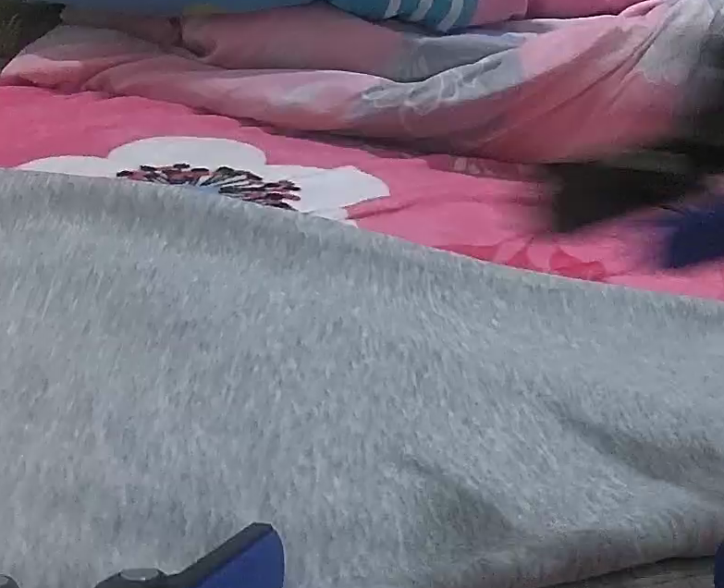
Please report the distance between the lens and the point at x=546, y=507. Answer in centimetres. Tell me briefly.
From where the picture was taken, the point at x=546, y=507 is about 18.1 cm away.

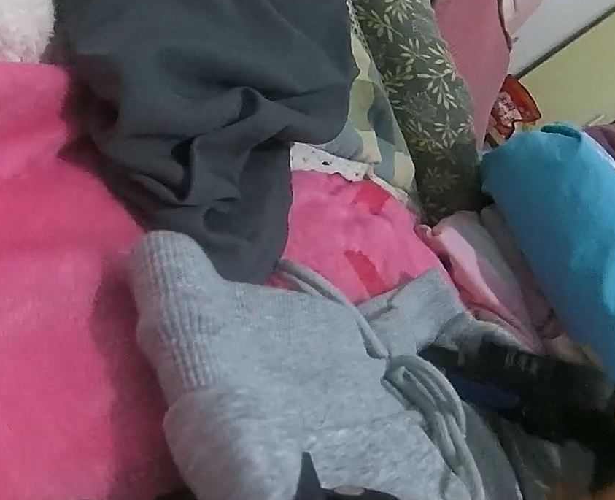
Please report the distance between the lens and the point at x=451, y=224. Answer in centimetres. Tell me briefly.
From where the picture was taken, the point at x=451, y=224 is about 56.8 cm away.

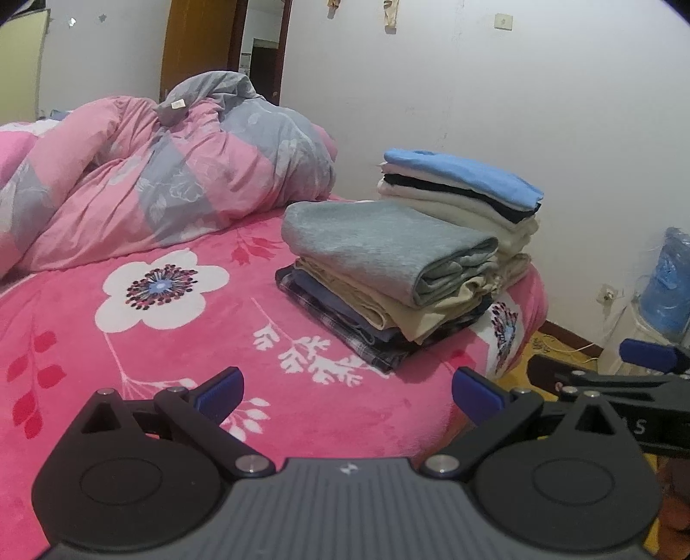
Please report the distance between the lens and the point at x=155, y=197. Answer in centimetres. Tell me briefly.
From where the picture was taken, the point at x=155, y=197 is about 55.8 cm away.

